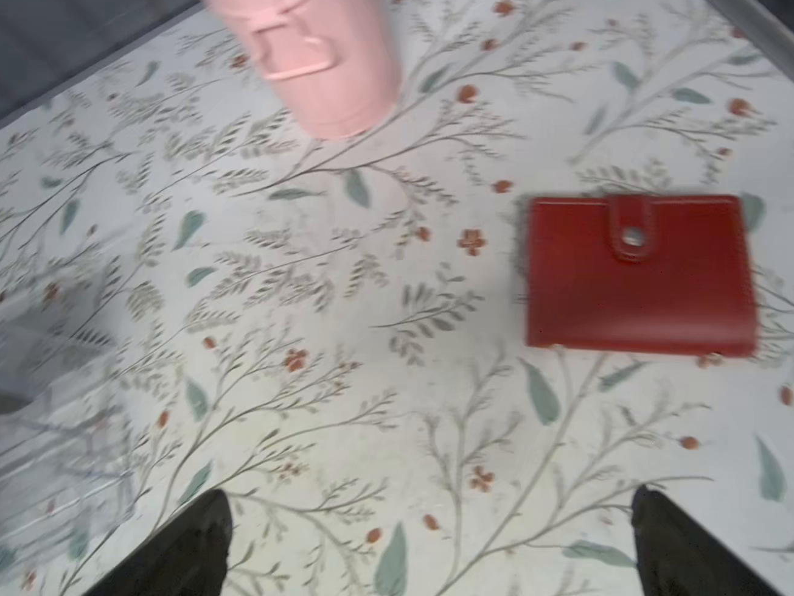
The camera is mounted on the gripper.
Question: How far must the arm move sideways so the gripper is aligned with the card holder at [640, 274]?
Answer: 4 inches right.

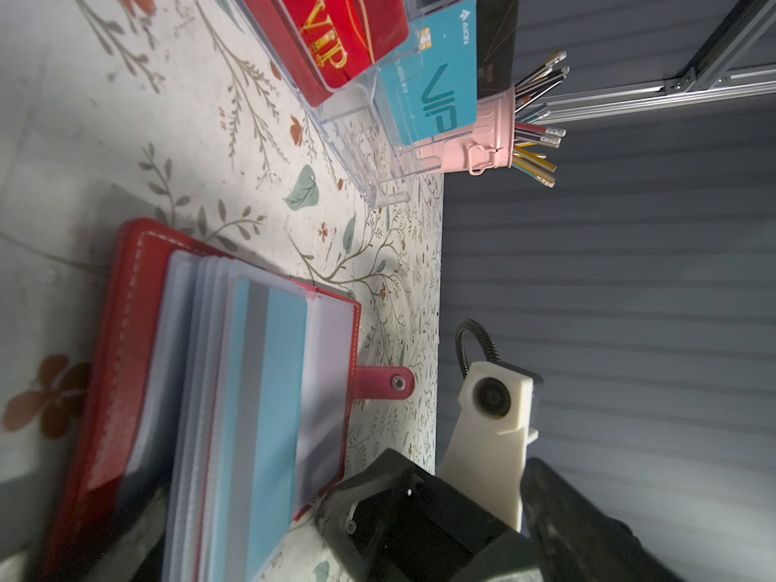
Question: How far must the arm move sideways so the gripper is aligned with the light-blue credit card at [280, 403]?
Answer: 1 inch left.

